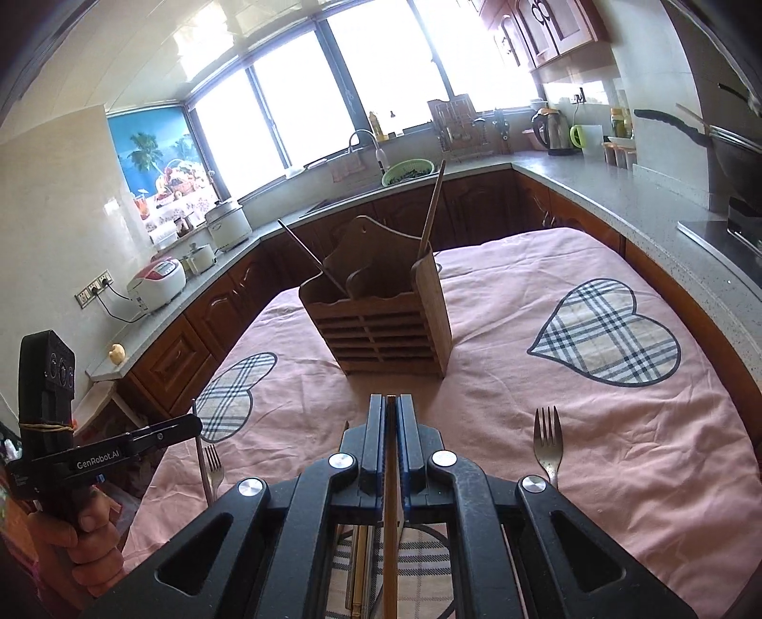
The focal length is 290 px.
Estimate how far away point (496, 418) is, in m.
0.25
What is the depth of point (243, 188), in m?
1.94
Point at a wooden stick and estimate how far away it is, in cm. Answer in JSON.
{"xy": [427, 224], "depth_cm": 27.1}
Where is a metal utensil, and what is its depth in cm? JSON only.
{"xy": [548, 439], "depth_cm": 20.8}
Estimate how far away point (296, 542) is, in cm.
4.8
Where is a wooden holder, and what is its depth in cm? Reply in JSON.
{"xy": [400, 334], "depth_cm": 29.6}
